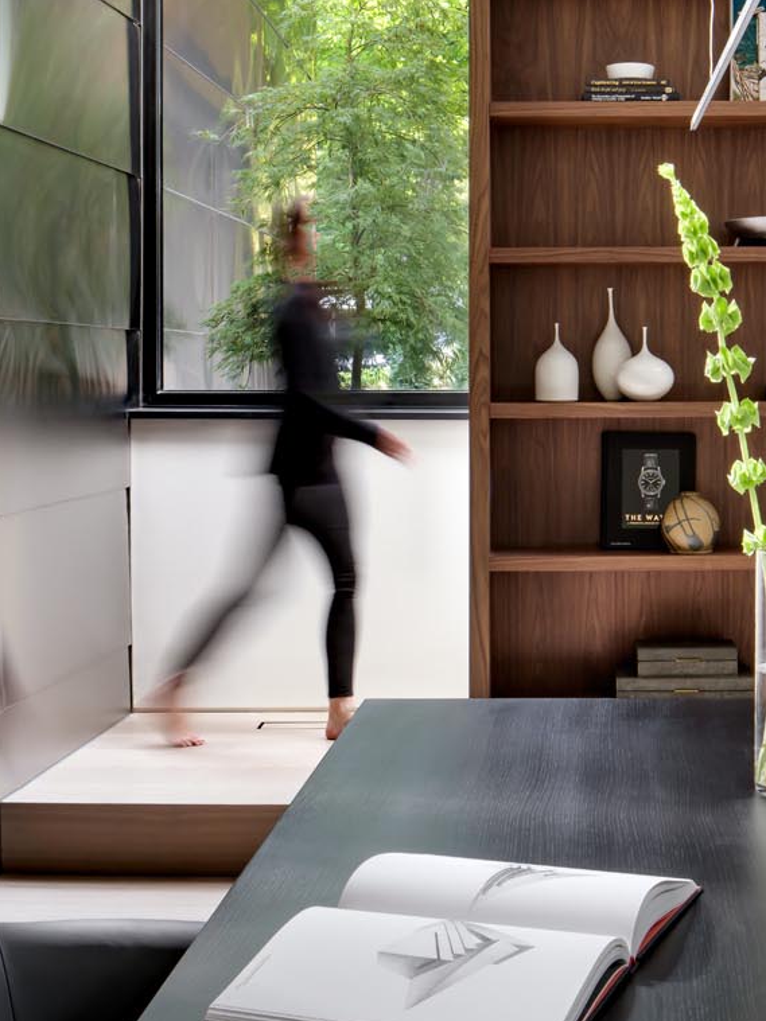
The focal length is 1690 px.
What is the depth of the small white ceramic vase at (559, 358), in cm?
369.7
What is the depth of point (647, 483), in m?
3.768
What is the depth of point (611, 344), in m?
3.717
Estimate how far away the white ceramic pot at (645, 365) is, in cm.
367.6
